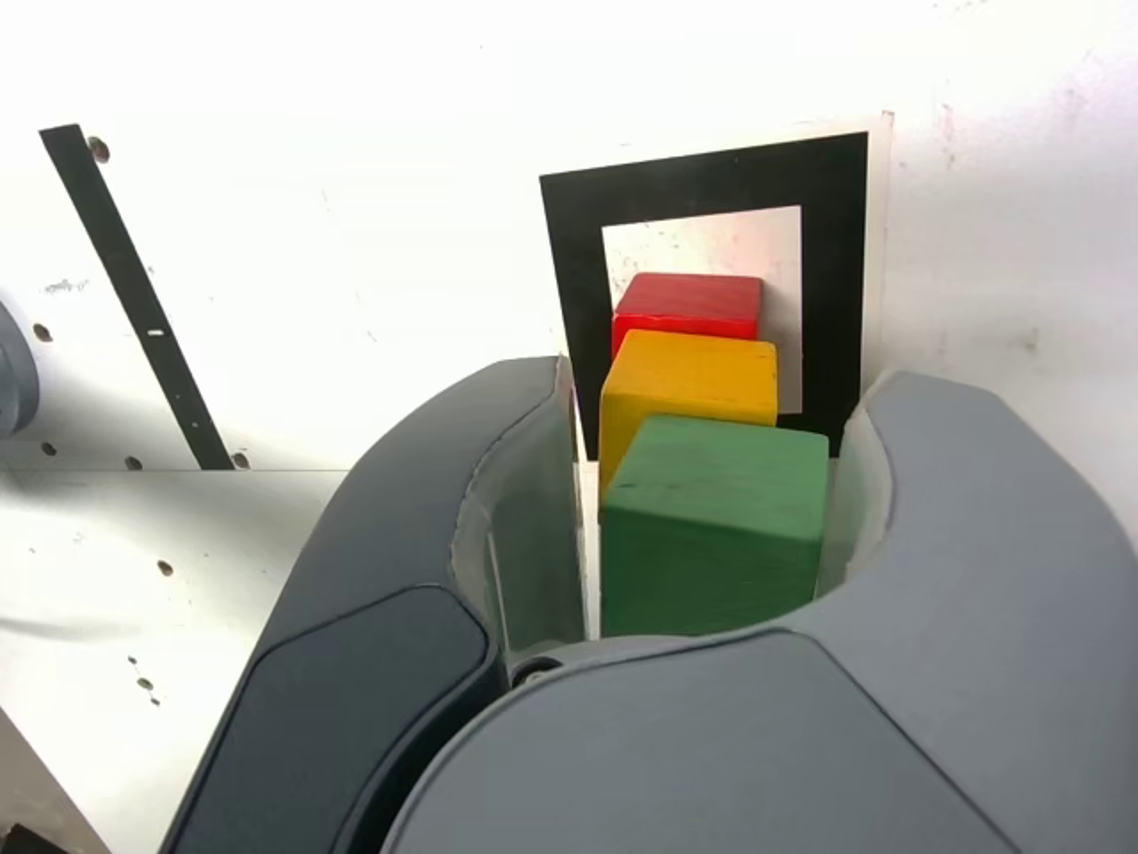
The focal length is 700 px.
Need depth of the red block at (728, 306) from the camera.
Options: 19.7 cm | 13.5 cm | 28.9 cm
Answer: 19.7 cm
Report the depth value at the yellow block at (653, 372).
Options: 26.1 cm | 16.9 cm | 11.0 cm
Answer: 16.9 cm
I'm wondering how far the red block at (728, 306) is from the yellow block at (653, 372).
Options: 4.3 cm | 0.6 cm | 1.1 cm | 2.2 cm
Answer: 4.3 cm
